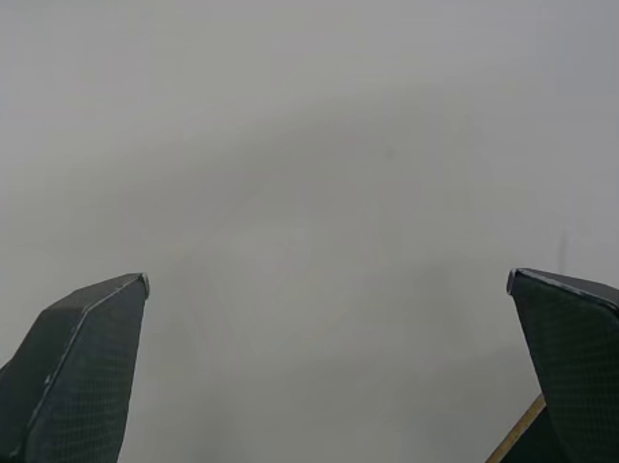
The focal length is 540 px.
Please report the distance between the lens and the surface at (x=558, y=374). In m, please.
0.085m.
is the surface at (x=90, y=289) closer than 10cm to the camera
Yep.
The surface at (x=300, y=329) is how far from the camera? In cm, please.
12.1cm.
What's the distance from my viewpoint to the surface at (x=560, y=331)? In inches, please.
3.4in.
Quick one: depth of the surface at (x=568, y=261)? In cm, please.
12.1cm.
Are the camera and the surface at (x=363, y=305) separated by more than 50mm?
Yep.
